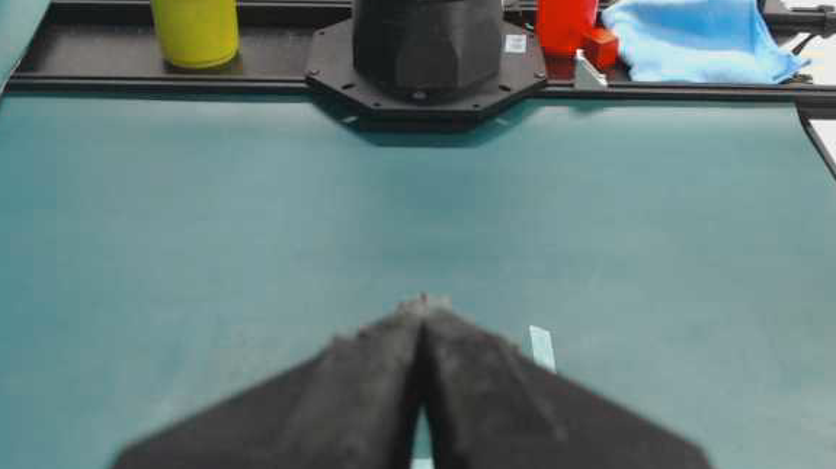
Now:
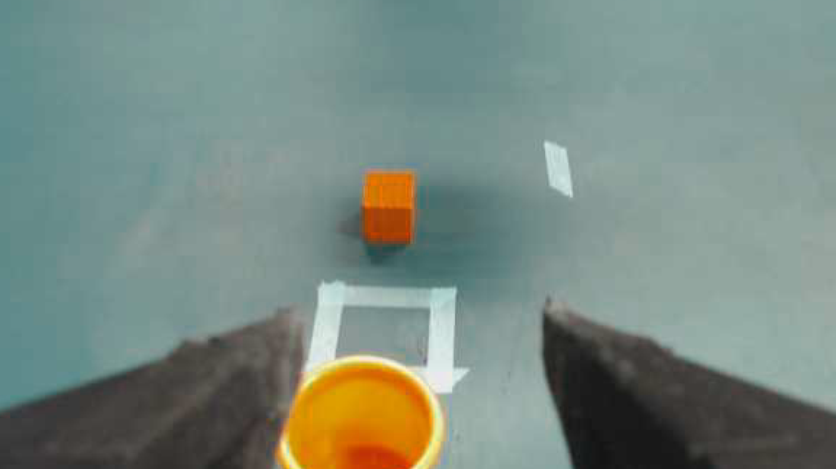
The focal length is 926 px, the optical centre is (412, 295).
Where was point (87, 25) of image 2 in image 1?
[117, 217]
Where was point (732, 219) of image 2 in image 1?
[699, 397]
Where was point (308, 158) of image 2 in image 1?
[314, 338]
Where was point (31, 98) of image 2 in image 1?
[64, 280]
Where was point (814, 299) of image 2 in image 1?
out of view
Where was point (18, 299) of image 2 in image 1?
[45, 462]
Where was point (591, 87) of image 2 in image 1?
[570, 278]
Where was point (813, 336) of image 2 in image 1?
out of view
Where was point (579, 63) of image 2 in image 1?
[559, 256]
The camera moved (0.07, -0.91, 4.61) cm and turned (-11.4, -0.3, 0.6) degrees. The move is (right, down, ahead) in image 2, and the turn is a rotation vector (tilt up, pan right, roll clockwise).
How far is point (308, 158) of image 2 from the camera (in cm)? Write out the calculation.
Match in image 1: (314, 338)
Lens distortion: small
With the camera's turn undone = (314, 338) rotated by (11.4, 0.3, -0.6) degrees = (317, 154)
Parallax in x = 317 - 308 = 9 px, too small to triangulate
Estimated depth ≈ 51.1 cm
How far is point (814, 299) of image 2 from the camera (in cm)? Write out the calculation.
Match in image 1: out of view, so can't triangulate
Estimated depth ≈ 43.2 cm
